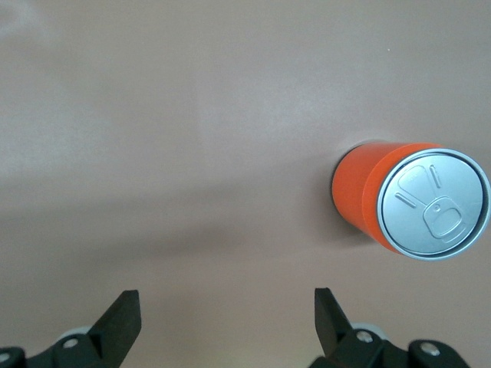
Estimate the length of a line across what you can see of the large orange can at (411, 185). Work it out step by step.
True size ≈ 16.8 cm
Edge pixels: (410, 256), (412, 142)
Size in the image = √((412 - 410)² + (256 - 142)²) = 114 px
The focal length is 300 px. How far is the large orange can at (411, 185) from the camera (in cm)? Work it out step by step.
Distance = focal length · true size / size in the image = 300 · 16.8 / 114 = 44.2 cm
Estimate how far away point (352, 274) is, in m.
0.650
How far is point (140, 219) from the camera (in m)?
0.635
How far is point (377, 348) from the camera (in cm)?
9.8
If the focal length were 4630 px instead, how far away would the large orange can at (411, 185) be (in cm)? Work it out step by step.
Distance = focal length · true size / size in the image = 4630 · 16.8 / 114 = 682.3 cm
